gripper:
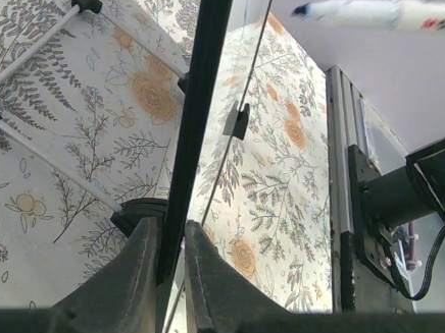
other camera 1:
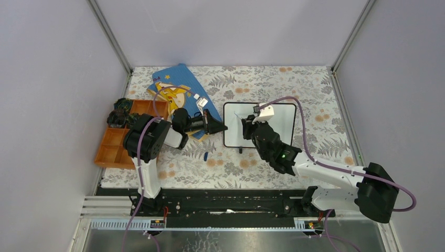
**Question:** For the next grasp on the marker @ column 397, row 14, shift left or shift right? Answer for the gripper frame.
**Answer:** right

